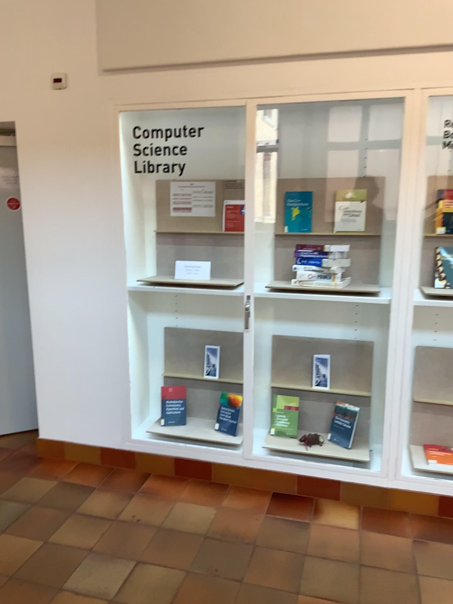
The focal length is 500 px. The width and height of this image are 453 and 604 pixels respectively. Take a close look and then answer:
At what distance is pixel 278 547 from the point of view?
2402 mm

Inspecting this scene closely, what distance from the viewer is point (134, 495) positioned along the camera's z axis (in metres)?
2.82

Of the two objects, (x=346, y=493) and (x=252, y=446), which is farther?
(x=252, y=446)

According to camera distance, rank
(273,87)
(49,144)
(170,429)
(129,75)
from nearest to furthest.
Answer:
(273,87)
(129,75)
(49,144)
(170,429)

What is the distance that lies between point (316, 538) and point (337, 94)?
2160mm

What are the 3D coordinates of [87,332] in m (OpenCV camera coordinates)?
(-0.84, 0.23, 3.07)

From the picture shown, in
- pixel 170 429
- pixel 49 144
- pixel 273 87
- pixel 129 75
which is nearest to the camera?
pixel 273 87

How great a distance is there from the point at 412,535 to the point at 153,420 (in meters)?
1.61

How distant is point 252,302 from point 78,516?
1.54 meters

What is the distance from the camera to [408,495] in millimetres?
2703

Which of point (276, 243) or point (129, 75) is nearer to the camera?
point (129, 75)

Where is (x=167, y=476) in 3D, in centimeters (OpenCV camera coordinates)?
(-35, 108, 300)

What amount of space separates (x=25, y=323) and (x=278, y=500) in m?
2.07

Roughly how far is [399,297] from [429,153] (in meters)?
0.82

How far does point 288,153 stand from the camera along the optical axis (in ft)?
9.61

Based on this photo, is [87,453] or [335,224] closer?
[335,224]

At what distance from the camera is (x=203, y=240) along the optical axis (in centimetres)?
313

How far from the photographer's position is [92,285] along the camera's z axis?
118 inches

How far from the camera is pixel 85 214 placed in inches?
115

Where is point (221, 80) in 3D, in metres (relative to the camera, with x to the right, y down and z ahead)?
(-0.02, -1.10, 2.57)

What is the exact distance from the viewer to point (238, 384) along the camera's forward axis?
10.6ft

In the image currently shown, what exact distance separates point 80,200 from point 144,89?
0.72m

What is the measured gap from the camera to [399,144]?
274 centimetres
